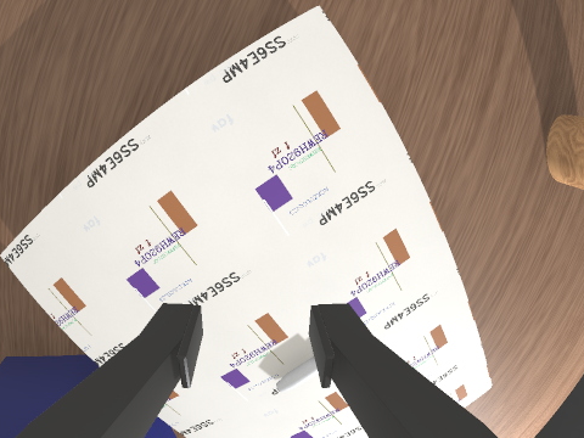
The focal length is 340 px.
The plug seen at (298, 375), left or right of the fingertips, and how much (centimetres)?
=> 1.8 cm right to line up with the plug seen at (298, 375).
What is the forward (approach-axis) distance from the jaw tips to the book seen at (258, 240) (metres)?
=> 0.033 m.
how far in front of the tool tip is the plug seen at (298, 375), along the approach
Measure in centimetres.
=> About 3.0 cm.
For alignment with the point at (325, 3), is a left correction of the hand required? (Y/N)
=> N
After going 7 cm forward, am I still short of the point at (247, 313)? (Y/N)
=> N
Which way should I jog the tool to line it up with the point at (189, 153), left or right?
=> Left for the point at (189, 153).
